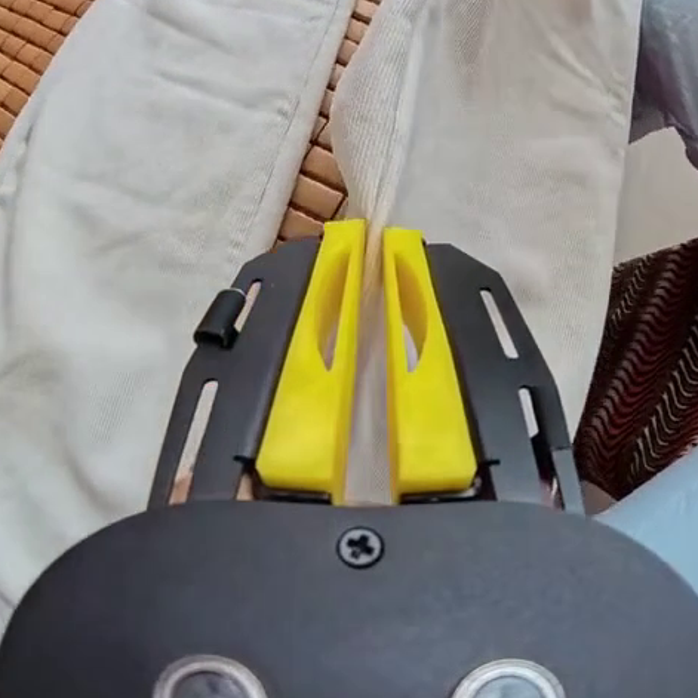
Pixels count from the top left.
**camera to the point at (600,408) distance pls
1) 1358 mm 2) 271 mm 3) 794 mm 4) 464 mm**
4

**Camera distance of the point at (80,292)?
1) 84 mm 2) 268 mm 3) 150 mm 4) 47 mm**
2

**How far does the camera sit from the point at (62,117)?
1) 265 mm 2) 543 mm**
1

**Report the point-to-point distance between the point at (60,514) and the point at (28,279).
1) 377 mm 2) 256 mm 3) 174 mm**
3

